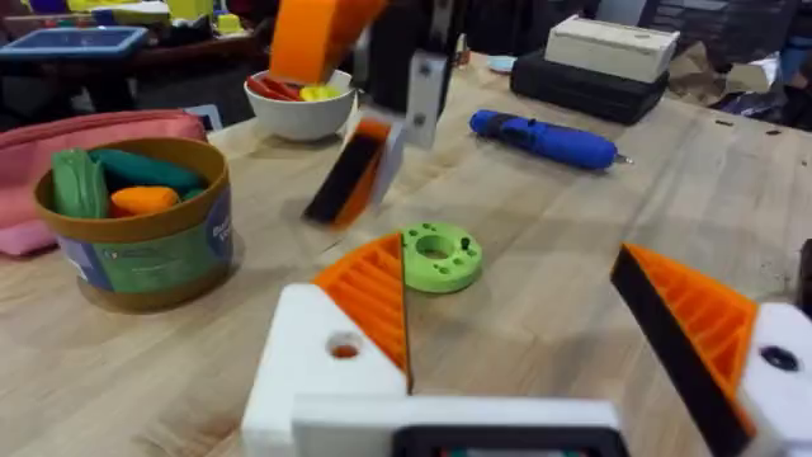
Can you estimate how far the blue screwdriver located at 579,147 is from the pink pouch located at 29,144?
A: 1029 mm B: 602 mm
Answer: B: 602 mm
How far does the blue screwdriver located at 579,147 extend at its longest?
A: 232 mm B: 143 mm
Answer: A: 232 mm
the blue screwdriver located at 579,147, width
A: 90 mm B: 42 mm
Answer: B: 42 mm
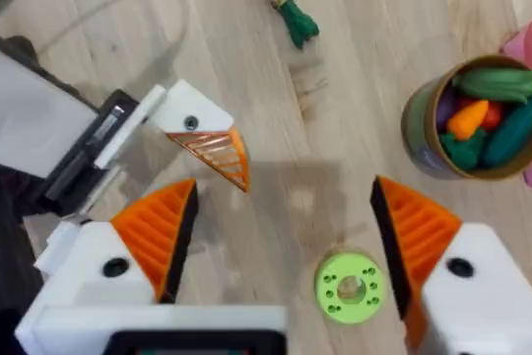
Can you estimate how far the bucket located at 425,148 is from the green disc located at 350,309?
A: 220 mm B: 397 mm C: 122 mm D: 68 mm
Answer: A: 220 mm
the green disc located at 350,309, width
A: 43 mm B: 88 mm
Answer: B: 88 mm
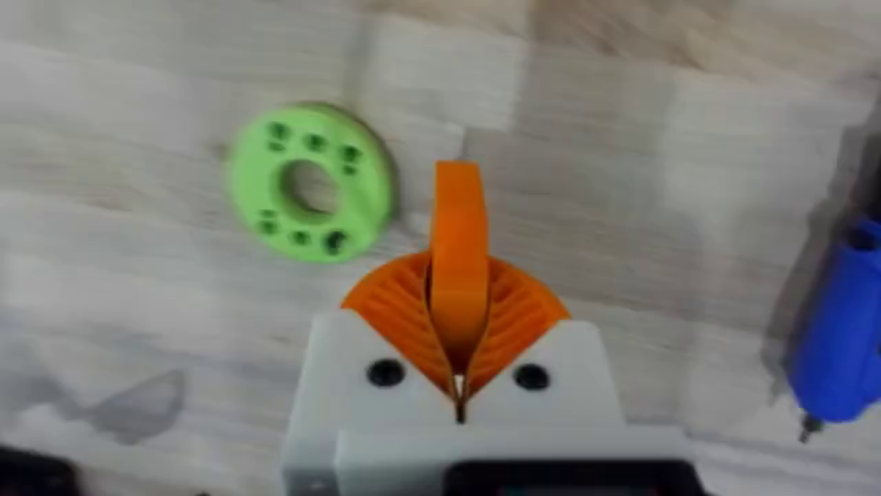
Can you estimate how far the blue screwdriver located at 836,358 is from the green disc located at 307,131?
A: 301 mm B: 2817 mm C: 1336 mm D: 634 mm
Answer: A: 301 mm
